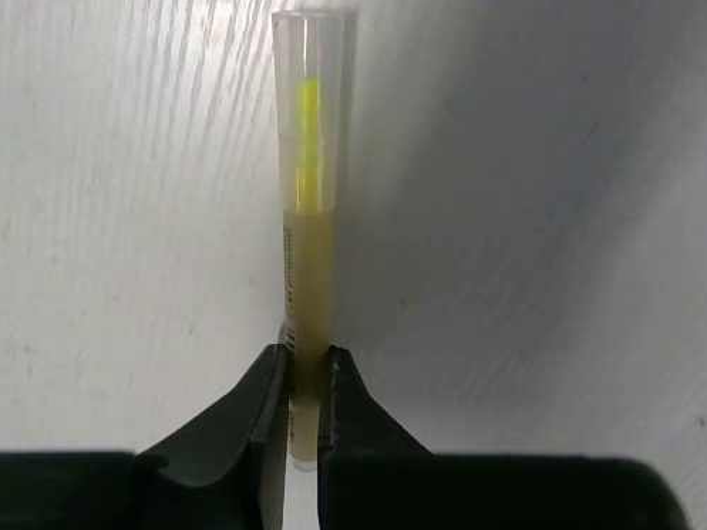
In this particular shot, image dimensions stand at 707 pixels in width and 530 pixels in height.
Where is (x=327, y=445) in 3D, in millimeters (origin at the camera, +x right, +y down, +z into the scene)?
(-4, 27, 83)

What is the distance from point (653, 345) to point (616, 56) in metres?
0.08

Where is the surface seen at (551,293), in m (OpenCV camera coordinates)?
(0.049, 0.007, 0.142)

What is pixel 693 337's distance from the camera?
14.6 centimetres

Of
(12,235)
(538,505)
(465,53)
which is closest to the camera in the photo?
(538,505)

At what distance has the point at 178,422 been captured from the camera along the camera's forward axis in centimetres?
16.9

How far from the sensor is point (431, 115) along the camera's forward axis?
0.398 feet

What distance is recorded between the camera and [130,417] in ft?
0.55

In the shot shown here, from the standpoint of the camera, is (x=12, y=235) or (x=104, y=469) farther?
(x=12, y=235)

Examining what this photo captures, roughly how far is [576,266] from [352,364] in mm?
60

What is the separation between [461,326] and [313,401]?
4.5 cm

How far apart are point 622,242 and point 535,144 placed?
0.110 ft

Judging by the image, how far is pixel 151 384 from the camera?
0.16 m

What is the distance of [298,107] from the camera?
11.9 cm

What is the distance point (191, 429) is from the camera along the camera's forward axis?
8.7 centimetres

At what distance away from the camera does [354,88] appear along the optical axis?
0.12 metres

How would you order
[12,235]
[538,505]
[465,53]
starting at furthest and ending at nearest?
1. [12,235]
2. [465,53]
3. [538,505]

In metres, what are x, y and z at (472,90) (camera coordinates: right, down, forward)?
(0.025, -0.036, 0.118)

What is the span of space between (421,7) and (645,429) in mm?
132

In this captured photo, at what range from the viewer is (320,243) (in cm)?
13.3

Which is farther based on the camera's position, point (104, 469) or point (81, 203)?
point (81, 203)

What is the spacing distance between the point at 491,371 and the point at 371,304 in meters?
0.04

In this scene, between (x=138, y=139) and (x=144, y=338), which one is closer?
(x=138, y=139)
